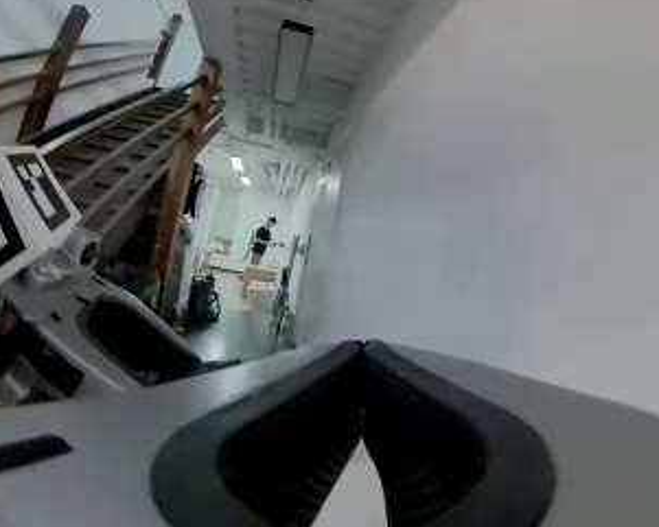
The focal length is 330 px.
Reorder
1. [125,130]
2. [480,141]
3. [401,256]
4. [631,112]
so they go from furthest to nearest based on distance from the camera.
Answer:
[125,130] > [401,256] > [480,141] > [631,112]

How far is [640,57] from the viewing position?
309 mm

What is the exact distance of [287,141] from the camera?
3832 millimetres

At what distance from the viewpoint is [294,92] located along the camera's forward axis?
7.959 feet

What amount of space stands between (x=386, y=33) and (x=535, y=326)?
2059 mm

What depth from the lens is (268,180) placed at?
4136mm

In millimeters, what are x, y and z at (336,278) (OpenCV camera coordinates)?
(42, 104, 2230)

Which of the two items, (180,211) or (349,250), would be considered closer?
(349,250)

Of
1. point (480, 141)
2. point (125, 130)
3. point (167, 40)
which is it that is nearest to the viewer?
point (480, 141)

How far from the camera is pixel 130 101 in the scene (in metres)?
3.485

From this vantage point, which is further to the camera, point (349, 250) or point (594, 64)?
point (349, 250)

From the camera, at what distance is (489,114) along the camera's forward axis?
73.0cm

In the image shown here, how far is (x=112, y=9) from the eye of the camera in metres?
2.536

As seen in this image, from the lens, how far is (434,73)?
3.530 feet

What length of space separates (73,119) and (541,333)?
12.208 ft

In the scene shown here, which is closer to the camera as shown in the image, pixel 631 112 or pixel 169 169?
pixel 631 112

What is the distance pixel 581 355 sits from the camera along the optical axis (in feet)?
1.468

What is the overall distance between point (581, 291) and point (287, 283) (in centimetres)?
372.8

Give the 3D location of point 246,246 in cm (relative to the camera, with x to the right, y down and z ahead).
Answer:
(-107.3, -20.8, 426.6)

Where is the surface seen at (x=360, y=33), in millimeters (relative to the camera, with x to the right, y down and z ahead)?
(180, -1537, 1868)

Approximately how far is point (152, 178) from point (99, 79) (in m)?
2.056

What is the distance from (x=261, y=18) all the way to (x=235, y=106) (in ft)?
5.642

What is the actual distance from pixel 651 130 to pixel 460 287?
0.572 m
